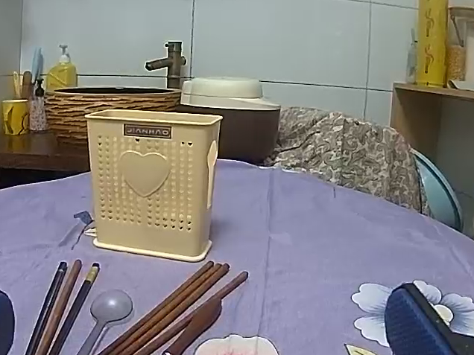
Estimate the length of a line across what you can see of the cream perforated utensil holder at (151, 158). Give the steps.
Actual size ~ 13.5 cm
Edge pixels: (92, 180), (212, 188)
Size in the image = sqrt((212 - 92)**2 + (188 - 180)**2) = 120 px
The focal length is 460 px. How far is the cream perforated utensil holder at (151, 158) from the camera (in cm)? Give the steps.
Distance from the camera = focal length * actual size / size in the image = 460 * 13.5 / 120 = 51.8 cm
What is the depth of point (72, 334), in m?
0.340
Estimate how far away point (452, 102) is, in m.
1.364
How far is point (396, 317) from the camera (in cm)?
10.3
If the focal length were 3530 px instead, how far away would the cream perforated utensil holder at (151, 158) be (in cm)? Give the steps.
Distance from the camera = focal length * actual size / size in the image = 3530 * 13.5 / 120 = 397.1 cm
